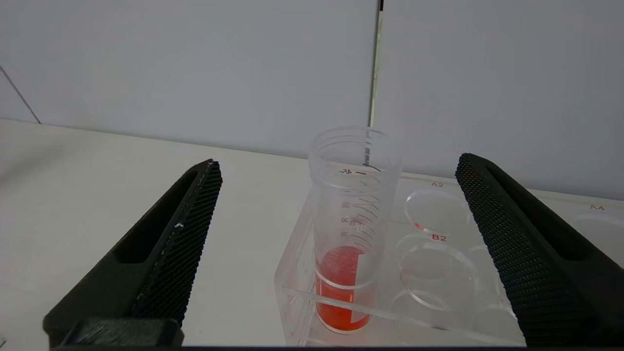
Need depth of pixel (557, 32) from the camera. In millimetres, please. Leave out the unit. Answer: 195
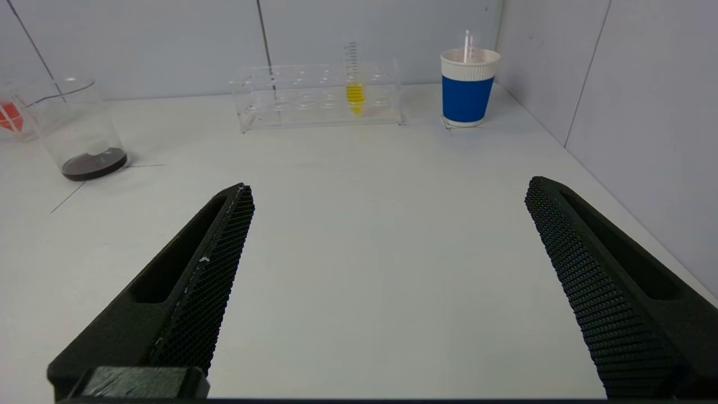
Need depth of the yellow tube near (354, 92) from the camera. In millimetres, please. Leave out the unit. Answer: 518
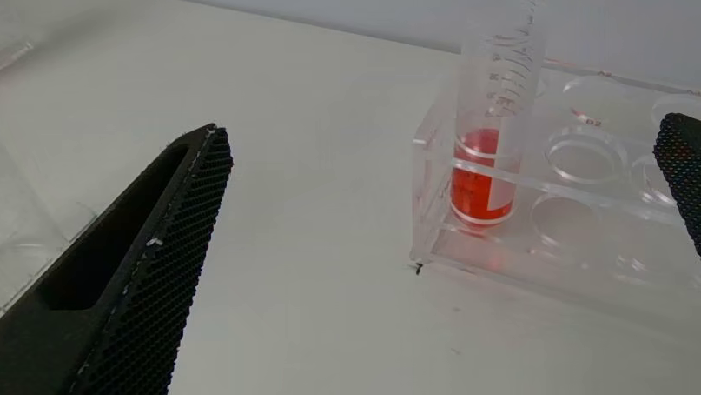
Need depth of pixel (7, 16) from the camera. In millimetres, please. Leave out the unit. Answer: 415
